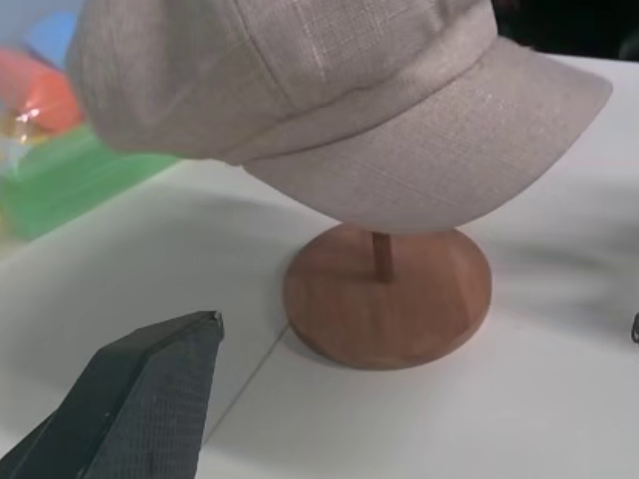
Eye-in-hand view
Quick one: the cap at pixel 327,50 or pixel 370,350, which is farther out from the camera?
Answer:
pixel 370,350
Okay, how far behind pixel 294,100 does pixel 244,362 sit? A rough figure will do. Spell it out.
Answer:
thirteen centimetres
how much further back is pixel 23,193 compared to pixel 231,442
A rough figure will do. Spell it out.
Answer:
eighteen centimetres
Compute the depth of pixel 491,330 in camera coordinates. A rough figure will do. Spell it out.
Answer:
thirty-four centimetres
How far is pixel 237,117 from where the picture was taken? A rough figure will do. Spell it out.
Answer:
twenty-three centimetres
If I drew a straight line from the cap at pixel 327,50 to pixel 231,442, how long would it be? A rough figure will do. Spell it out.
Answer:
twenty centimetres
